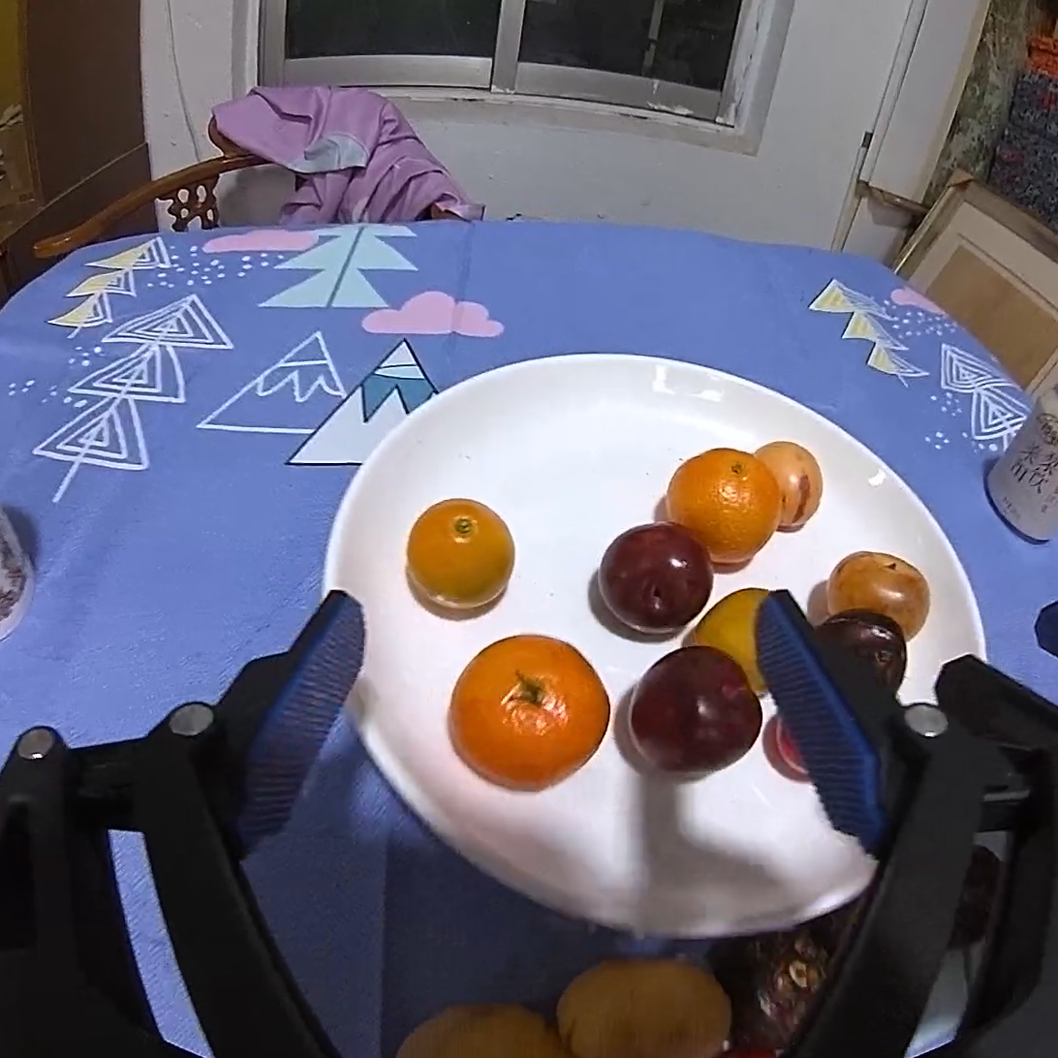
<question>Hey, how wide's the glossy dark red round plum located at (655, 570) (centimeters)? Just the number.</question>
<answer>4.0</answer>
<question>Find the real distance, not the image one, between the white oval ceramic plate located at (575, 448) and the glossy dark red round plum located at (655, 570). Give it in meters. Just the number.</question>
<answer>0.096</answer>
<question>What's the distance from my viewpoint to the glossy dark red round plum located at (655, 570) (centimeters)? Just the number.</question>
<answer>19.6</answer>
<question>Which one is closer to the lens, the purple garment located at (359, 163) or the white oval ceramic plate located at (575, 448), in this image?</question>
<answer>white oval ceramic plate</answer>
